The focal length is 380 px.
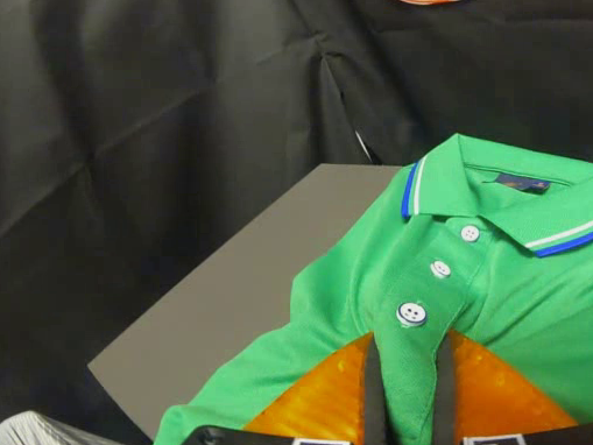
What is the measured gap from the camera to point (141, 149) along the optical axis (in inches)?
28.92

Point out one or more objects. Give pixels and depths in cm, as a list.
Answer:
- grey desk (205, 323): 25.9 cm

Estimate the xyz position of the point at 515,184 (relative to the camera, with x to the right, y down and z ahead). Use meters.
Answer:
(0.143, -0.027, 0.220)

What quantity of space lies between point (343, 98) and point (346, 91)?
0.080 ft

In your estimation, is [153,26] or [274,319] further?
[153,26]

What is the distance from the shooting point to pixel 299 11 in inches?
32.93

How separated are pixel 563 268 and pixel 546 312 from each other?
3.2cm

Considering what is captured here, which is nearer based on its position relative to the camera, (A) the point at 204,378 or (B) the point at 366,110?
(A) the point at 204,378

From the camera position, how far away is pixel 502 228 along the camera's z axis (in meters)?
0.18

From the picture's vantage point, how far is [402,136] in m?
0.98

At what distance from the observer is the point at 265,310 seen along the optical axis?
247 mm

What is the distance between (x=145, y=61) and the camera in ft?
2.27

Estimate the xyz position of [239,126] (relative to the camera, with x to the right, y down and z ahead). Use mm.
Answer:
(-139, -244, 847)

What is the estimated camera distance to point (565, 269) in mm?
152

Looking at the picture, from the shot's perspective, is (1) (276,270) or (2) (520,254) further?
(1) (276,270)

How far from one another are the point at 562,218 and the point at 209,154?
75.5 centimetres

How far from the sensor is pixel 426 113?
867mm

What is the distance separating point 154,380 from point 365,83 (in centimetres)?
91.5
